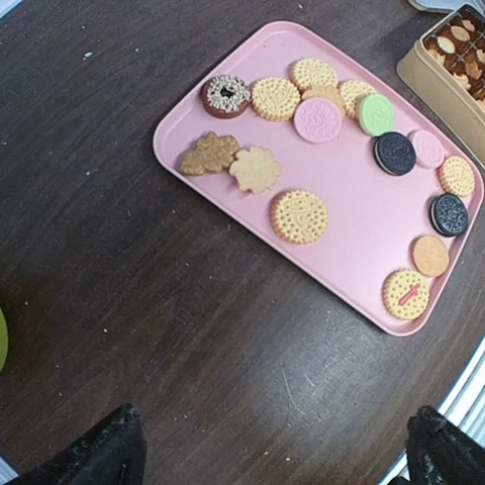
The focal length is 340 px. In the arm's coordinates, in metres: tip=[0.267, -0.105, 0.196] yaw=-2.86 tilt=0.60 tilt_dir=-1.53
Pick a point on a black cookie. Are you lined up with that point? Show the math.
Black cookie: pixel (395, 154)
Where the gripper would land if lowered straight down: (239, 349)
Offset right in the picture ≈ 0.149 m
Offset up in the picture ≈ 0.185 m
Picture right, in the arm's axes = (cos(yaw), sin(yaw)) = (cos(-2.86), sin(-2.86)) = (-0.961, -0.278)
Picture up, in the arm's axes = (-sin(yaw), cos(yaw)) = (0.278, -0.961)
Move = offset right · picture right + offset up · picture up = 0.149 · (-0.961, -0.278) + 0.185 · (0.278, -0.961) = (-0.092, -0.219) m
Goal = tip + move = (0.267, -0.105) + (-0.092, -0.219) = (0.175, -0.324) m
Distance to move = √((-0.092)² + (-0.219)²) = 0.238 m
Lined up (within 0.02 m)? 0.238 ≥ 0.02, so no
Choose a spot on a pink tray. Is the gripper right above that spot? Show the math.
Pink tray: pixel (377, 209)
Where the gripper would land if lowered straight down: (239, 349)
Offset right in the picture ≈ 0.129 m
Offset up in the picture ≈ 0.128 m
Picture right, in the arm's axes = (cos(yaw), sin(yaw)) = (cos(-2.86), sin(-2.86)) = (-0.961, -0.278)
Picture up, in the arm's axes = (-sin(yaw), cos(yaw)) = (0.278, -0.961)
Move = offset right · picture right + offset up · picture up = 0.129 · (-0.961, -0.278) + 0.128 · (0.278, -0.961) = (-0.088, -0.159) m
Goal = tip + move = (0.267, -0.105) + (-0.088, -0.159) = (0.179, -0.264) m
Distance to move = √((-0.088)² + (-0.159)²) = 0.182 m
Lined up (within 0.02 m)? 0.182 ≥ 0.02, so no
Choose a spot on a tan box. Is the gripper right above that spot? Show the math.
Tan box: pixel (421, 73)
Where the gripper would land if lowered straight down: (239, 349)
Offset right in the picture ≈ 0.190 m
Offset up in the picture ≈ 0.285 m
Picture right, in the arm's axes = (cos(yaw), sin(yaw)) = (cos(-2.86), sin(-2.86)) = (-0.961, -0.278)
Picture up, in the arm's axes = (-sin(yaw), cos(yaw)) = (0.278, -0.961)
Move = offset right · picture right + offset up · picture up = 0.190 · (-0.961, -0.278) + 0.285 · (0.278, -0.961) = (-0.103, -0.327) m
Goal = tip + move = (0.267, -0.105) + (-0.103, -0.327) = (0.164, -0.432) m
Distance to move = √((-0.103)² + (-0.327)²) = 0.343 m
Lined up (within 0.02 m)? 0.343 ≥ 0.02, so no
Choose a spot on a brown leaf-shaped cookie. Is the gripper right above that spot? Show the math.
Brown leaf-shaped cookie: pixel (213, 154)
Where the gripper would land if lowered straight down: (239, 349)
Offset right in the picture ≈ -0.026 m
Offset up in the picture ≈ 0.165 m
Picture right, in the arm's axes = (cos(yaw), sin(yaw)) = (cos(-2.86), sin(-2.86)) = (-0.961, -0.278)
Picture up, in the arm's axes = (-sin(yaw), cos(yaw)) = (0.278, -0.961)
Move = offset right · picture right + offset up · picture up = -0.026 · (-0.961, -0.278) + 0.165 · (0.278, -0.961) = (0.071, -0.151) m
Goal = tip + move = (0.267, -0.105) + (0.071, -0.151) = (0.338, -0.256) m
Distance to move = √(0.071² + (-0.151)²) = 0.167 m
Lined up (within 0.02 m)? 0.167 ≥ 0.02, so no
